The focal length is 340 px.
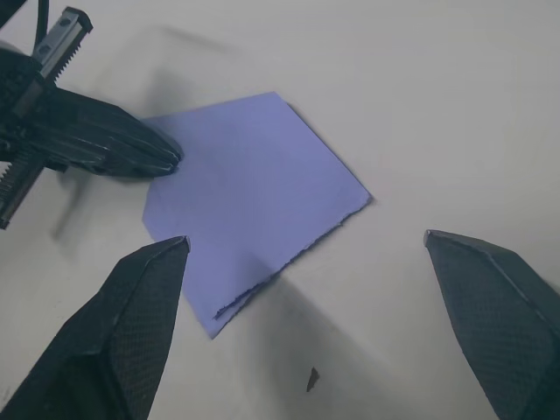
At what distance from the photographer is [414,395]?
0.295ft

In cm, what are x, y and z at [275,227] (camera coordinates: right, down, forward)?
(-0.2, 0.8, 12.6)

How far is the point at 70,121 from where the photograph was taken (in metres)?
0.16

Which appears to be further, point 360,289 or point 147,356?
point 360,289

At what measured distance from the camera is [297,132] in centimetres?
14.3

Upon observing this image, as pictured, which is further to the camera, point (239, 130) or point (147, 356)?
point (239, 130)

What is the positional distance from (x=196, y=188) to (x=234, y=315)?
6.1 centimetres

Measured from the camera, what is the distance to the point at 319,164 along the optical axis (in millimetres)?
132

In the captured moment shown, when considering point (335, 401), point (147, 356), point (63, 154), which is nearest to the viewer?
point (147, 356)

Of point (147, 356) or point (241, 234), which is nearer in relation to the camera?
point (147, 356)

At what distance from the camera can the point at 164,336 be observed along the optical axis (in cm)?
7.9

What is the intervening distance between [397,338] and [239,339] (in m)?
0.05

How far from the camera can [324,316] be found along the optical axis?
4.31 inches

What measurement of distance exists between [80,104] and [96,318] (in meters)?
0.14

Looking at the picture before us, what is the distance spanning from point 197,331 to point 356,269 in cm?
6.1

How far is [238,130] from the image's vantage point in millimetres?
158

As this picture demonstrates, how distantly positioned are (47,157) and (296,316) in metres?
0.14

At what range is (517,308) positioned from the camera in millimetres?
63

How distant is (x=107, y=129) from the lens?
155 mm

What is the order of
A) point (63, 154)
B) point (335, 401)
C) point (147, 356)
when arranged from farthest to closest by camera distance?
point (63, 154) > point (335, 401) > point (147, 356)

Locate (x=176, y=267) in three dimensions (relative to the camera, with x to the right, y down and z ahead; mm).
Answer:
(-27, 16, 90)

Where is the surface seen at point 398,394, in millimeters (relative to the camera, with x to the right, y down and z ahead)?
(32, 51, 92)

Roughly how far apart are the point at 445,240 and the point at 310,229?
4.5 centimetres
